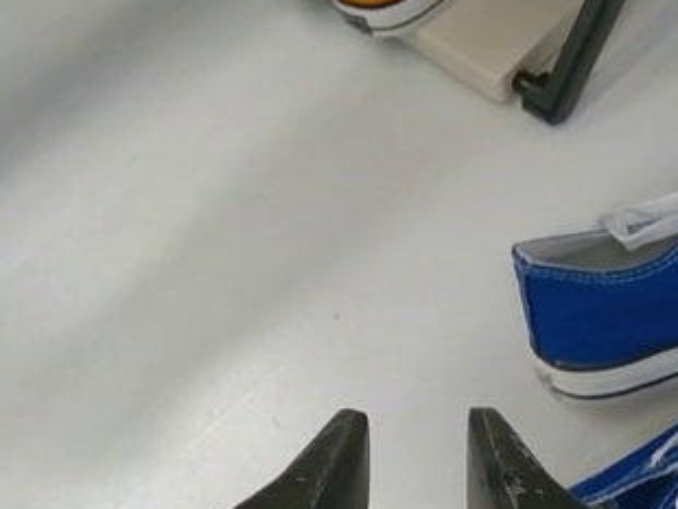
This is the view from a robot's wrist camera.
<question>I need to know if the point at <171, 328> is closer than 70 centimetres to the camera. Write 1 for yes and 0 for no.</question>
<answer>1</answer>
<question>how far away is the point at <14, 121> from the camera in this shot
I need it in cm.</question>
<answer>61.7 centimetres</answer>
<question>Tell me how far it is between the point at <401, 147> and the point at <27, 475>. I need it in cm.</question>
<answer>28.6 centimetres</answer>
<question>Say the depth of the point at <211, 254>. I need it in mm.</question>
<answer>526 millimetres</answer>
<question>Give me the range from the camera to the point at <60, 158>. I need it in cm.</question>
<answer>59.1 centimetres</answer>
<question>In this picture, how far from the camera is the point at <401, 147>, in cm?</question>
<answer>52.4 centimetres</answer>
